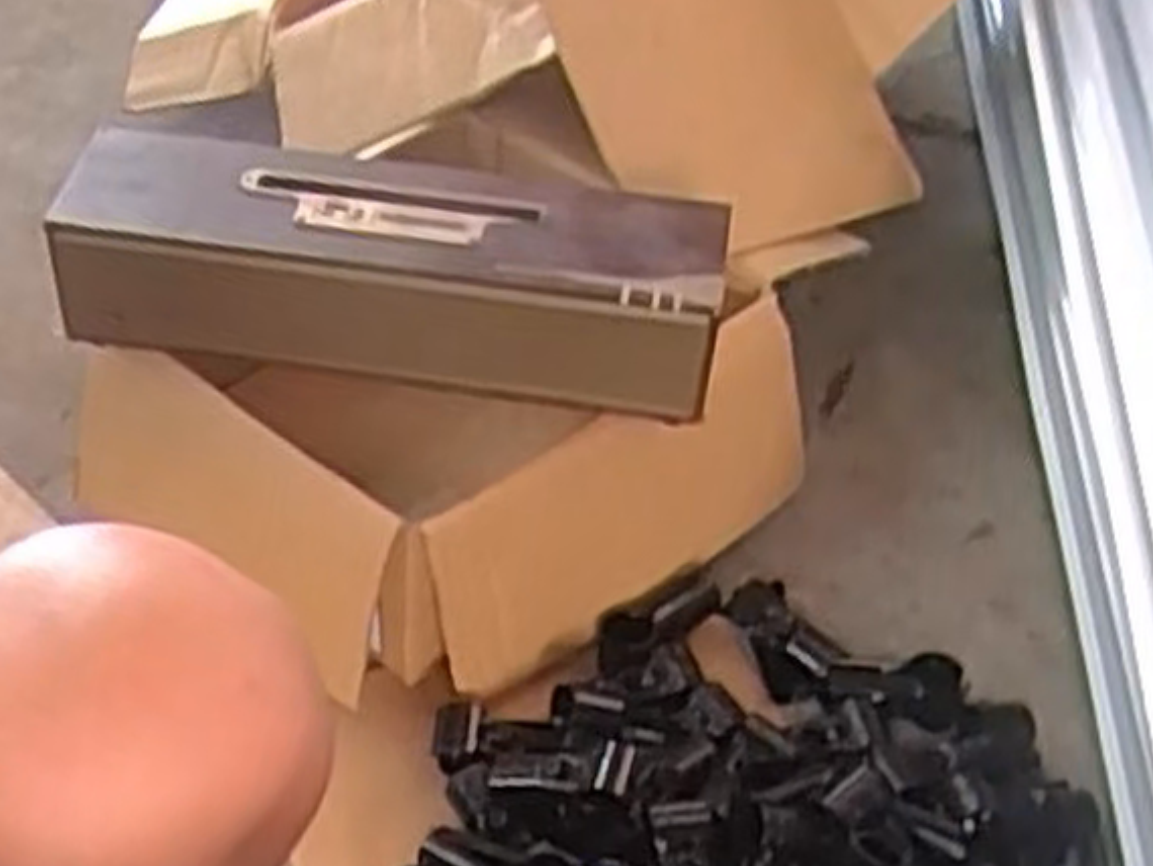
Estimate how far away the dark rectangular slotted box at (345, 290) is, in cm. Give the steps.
Endpoints: (45, 227), (719, 316)
Real size ≈ 39.3 cm
Apparent size = √((719 - 45)² + (316 - 227)²) = 680 px
Focal length ≈ 1560 px
Distance from the camera = focal length × real size / apparent size = 1560 × 39.3 / 680 = 90.2 cm
